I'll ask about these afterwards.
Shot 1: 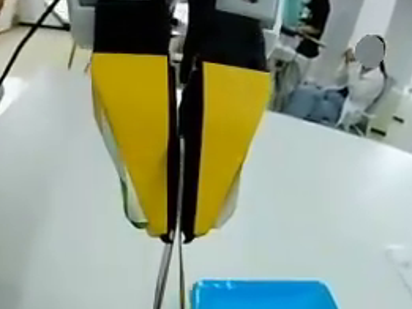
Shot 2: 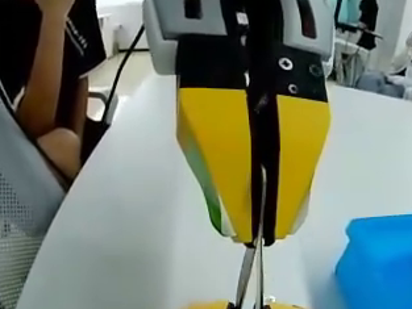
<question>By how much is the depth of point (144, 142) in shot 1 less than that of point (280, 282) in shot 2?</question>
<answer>11.1 cm</answer>
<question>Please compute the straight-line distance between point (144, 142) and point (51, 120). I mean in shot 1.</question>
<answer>44.4 cm</answer>
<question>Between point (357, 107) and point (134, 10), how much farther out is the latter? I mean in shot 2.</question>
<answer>330.6 cm</answer>
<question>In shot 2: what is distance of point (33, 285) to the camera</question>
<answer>17.2 cm</answer>
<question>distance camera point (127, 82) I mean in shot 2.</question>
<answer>295.6 cm</answer>
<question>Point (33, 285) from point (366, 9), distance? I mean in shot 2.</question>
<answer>262.0 cm</answer>
